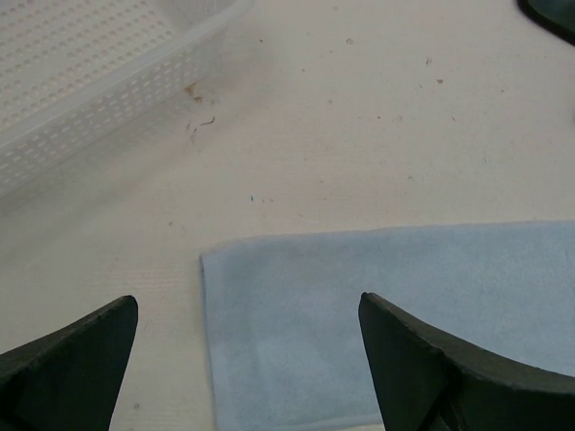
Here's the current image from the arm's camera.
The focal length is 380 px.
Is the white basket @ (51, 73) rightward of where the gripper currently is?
no
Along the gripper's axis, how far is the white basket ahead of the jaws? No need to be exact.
29 cm
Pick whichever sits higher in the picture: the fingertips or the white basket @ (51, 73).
the white basket @ (51, 73)
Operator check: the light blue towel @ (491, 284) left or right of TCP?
right
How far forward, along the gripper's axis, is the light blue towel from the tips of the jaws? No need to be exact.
12 cm
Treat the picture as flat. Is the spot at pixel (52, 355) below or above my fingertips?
below
